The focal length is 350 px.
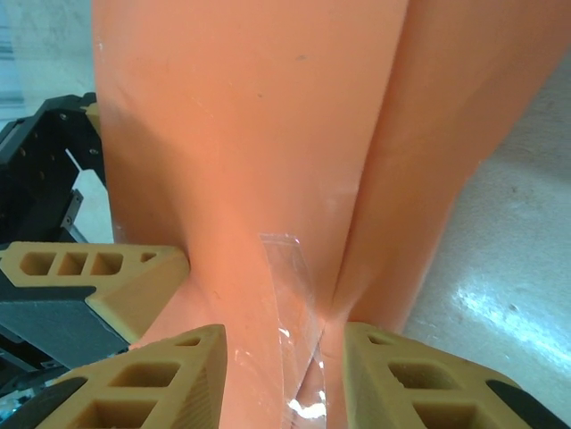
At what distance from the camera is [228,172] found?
112mm

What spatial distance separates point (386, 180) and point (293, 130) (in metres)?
0.027

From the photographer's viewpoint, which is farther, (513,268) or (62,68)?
(62,68)

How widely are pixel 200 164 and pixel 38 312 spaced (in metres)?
0.074

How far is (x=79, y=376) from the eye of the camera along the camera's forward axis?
6.6cm

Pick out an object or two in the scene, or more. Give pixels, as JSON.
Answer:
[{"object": "clear tape strip", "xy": [287, 268]}]

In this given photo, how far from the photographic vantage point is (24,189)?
0.562 feet

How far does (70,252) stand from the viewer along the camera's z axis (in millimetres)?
131

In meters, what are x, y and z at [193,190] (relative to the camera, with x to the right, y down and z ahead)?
(-0.033, -0.008, 0.128)

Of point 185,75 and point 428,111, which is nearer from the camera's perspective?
point 428,111

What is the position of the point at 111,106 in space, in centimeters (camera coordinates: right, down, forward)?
(-7.4, -4.5, 15.0)

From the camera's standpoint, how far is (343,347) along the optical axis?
10.1cm

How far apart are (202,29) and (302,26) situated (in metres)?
0.037

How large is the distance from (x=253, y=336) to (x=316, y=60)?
0.094m

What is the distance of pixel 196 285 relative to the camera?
0.483 feet

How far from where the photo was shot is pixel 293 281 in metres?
0.105

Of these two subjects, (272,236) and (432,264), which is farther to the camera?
(432,264)

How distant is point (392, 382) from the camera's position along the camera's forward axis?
0.064m
